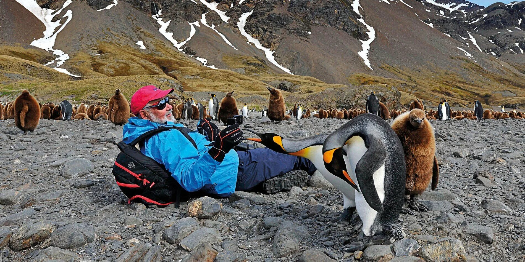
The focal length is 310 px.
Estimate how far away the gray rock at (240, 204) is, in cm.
306.8
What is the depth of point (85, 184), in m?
3.703
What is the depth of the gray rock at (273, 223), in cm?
258.4
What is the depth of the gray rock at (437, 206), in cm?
289.8
